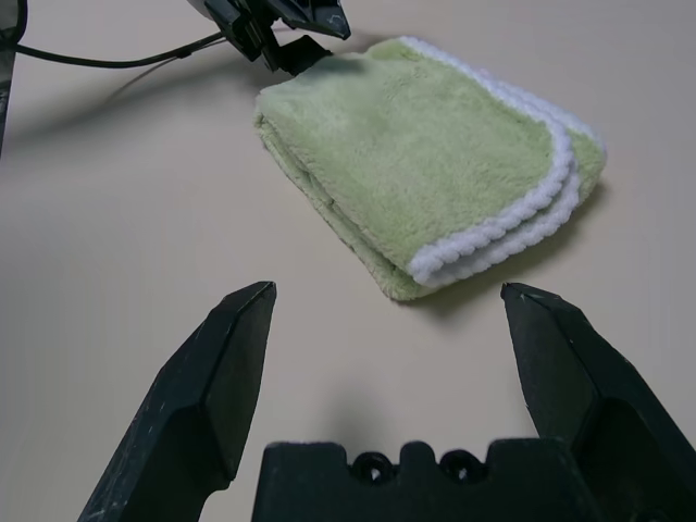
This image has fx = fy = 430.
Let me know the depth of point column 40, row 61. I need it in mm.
401
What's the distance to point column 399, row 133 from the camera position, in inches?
9.5
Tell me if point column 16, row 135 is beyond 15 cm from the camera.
Yep.
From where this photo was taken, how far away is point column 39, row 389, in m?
0.179
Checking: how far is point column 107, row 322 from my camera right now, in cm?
19.9
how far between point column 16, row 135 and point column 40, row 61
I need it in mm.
134
